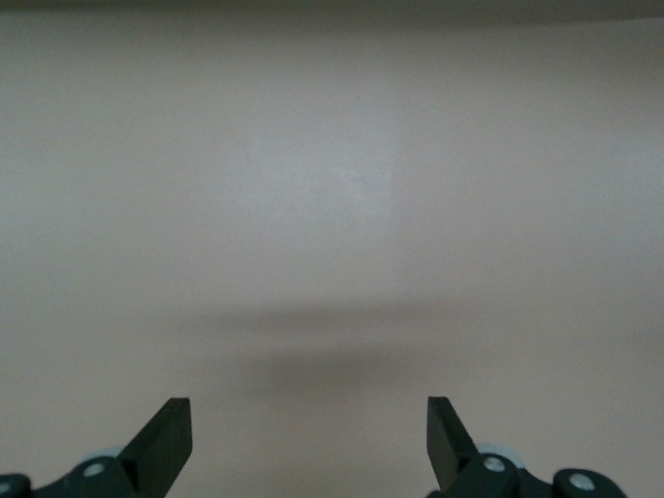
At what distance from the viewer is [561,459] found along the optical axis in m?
0.56

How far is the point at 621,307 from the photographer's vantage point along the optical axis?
0.55 m

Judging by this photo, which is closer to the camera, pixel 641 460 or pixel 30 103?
pixel 30 103

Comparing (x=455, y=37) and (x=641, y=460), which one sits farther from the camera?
(x=641, y=460)

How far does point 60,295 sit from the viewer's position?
528 millimetres

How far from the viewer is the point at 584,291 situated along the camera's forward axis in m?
0.55

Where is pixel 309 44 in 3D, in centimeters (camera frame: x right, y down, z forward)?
(-3.3, -27.3, 52.1)

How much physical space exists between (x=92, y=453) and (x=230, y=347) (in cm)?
23.8

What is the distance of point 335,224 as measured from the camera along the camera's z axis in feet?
1.75

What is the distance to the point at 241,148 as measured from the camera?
1.725ft

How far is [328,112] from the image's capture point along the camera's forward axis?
1.727ft

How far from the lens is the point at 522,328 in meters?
0.55

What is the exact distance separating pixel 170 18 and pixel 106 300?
378 millimetres

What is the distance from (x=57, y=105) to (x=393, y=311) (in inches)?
20.31

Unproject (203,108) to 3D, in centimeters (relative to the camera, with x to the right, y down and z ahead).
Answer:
(-17.1, -18.9, 52.2)

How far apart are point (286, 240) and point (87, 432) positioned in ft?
1.23

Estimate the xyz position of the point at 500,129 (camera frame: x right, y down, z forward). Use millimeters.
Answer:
(220, -166, 533)

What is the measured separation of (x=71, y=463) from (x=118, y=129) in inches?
17.79

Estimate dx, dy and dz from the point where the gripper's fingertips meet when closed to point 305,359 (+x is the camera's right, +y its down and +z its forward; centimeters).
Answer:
(-3.0, 8.0, 37.7)

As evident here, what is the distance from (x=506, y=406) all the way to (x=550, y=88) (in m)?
0.43

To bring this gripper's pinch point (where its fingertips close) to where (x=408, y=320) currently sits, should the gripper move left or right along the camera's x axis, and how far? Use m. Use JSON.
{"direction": "right", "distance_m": 0.109}

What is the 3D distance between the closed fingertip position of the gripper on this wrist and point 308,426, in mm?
420

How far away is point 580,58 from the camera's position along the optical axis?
1.743 feet

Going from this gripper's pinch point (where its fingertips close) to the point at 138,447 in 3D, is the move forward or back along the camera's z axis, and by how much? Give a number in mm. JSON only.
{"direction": "back", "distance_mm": 48}

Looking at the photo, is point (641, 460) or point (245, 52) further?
point (641, 460)
